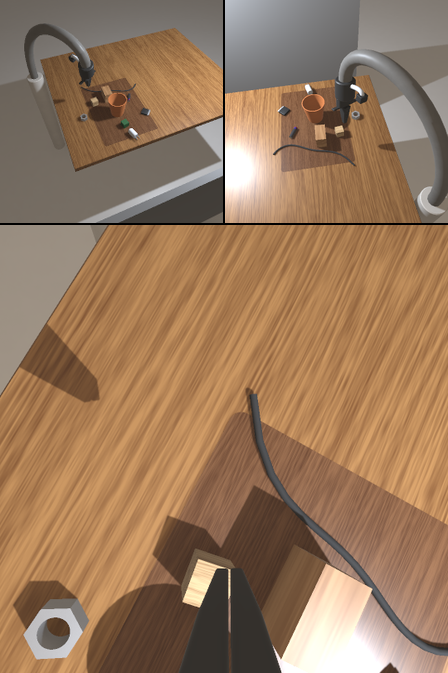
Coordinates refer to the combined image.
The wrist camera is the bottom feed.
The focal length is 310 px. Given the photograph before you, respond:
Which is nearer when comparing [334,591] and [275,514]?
[334,591]

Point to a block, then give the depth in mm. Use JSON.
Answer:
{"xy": [201, 576], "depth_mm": 218}

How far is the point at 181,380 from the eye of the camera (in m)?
0.255

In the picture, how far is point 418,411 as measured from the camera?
28.9 cm

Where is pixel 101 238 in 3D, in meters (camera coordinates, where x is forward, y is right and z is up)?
(0.252, -0.098, 0.169)

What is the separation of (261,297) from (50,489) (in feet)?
0.757

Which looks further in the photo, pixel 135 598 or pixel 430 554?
pixel 430 554

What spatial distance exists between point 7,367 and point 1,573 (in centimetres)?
88.9

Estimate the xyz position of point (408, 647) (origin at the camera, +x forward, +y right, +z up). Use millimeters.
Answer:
(272, 162, -174)

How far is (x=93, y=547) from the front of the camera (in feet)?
0.775

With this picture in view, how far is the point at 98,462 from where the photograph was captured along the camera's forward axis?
241mm

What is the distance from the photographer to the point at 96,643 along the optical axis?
0.762ft

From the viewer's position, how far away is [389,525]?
0.907 ft

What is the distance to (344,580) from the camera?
0.681 feet

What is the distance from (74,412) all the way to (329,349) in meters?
0.220

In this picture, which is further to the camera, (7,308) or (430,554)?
(7,308)

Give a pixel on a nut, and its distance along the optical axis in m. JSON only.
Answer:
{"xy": [50, 641], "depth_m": 0.220}

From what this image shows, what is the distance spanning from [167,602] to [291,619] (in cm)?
9.5

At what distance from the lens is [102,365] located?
0.246m
